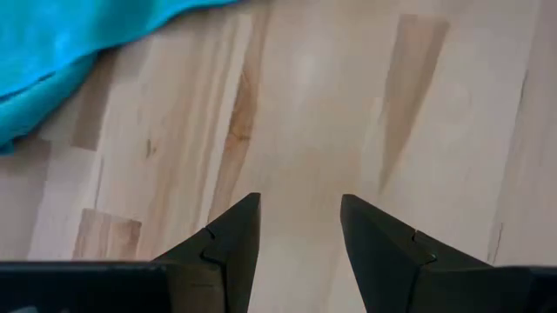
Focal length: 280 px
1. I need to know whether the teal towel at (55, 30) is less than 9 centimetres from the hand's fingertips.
No.
